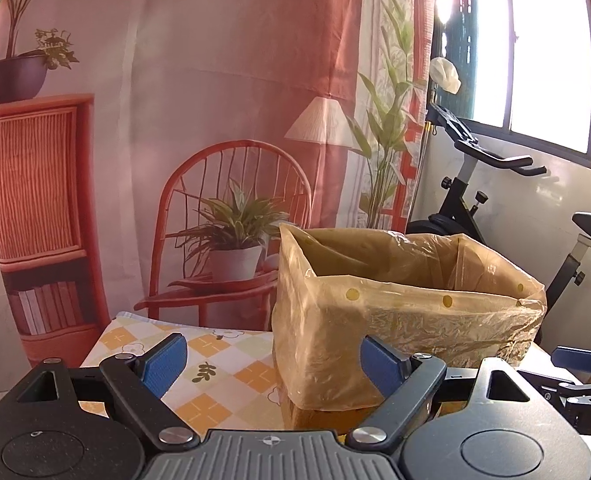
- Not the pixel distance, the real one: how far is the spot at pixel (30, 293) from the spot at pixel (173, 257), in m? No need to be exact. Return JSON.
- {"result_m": 0.32}
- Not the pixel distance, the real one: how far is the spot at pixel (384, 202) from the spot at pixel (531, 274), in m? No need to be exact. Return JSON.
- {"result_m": 0.81}
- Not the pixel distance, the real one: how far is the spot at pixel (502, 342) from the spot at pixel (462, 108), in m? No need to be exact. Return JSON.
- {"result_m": 1.67}
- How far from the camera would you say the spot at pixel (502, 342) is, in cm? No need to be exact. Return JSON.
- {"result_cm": 29}
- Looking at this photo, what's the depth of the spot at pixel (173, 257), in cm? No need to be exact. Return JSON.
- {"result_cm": 66}
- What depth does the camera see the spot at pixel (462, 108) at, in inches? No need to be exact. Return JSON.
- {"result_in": 61}
